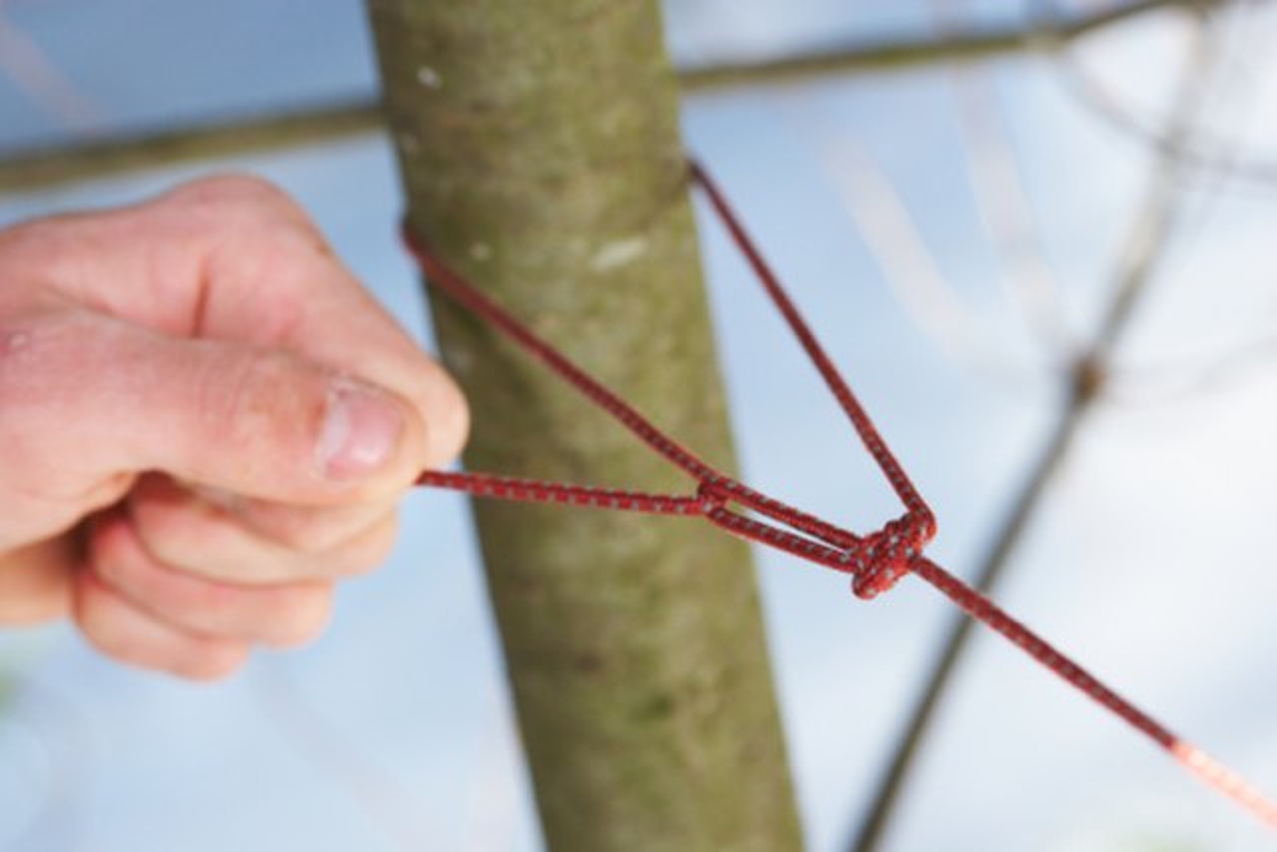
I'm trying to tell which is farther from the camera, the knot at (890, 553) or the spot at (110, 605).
the spot at (110, 605)

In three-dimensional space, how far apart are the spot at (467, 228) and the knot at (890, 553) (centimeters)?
about 13.2 cm

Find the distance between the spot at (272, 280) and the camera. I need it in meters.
about 0.499 m

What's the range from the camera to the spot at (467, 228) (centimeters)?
about 50.9 cm

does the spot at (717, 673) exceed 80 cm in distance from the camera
no

